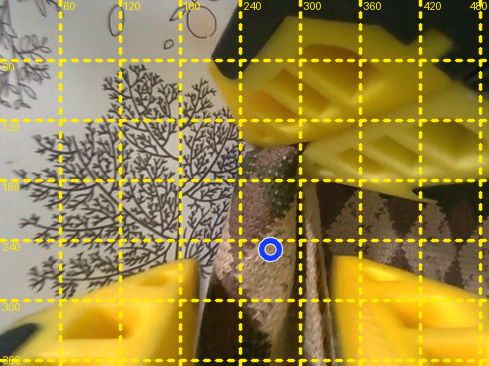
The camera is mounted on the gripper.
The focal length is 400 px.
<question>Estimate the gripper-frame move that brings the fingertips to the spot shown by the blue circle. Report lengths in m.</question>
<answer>0.001 m to the right, 0.008 m up, 0.000 m forward.</answer>
